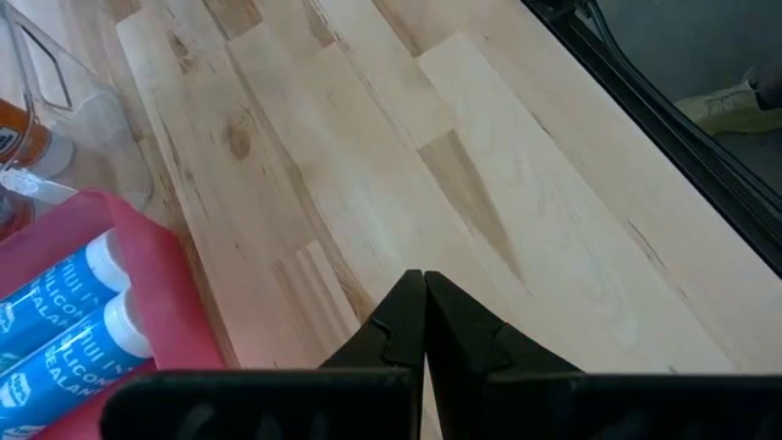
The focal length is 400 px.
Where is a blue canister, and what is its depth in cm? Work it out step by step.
Pixel: (99, 350)
Edge pixels: (50, 342), (88, 399)
Apparent size = √((88 - 50)² + (399 - 342)²) = 69 px
Real size ≈ 4.5 cm
Depth = focal length · real size / apparent size = 400 · 4.5 / 69 = 26.1 cm
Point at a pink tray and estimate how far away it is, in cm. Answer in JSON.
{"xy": [93, 212], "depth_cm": 27.1}
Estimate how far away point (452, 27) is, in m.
0.329
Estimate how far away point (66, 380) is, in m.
0.253
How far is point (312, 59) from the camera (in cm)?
34.5
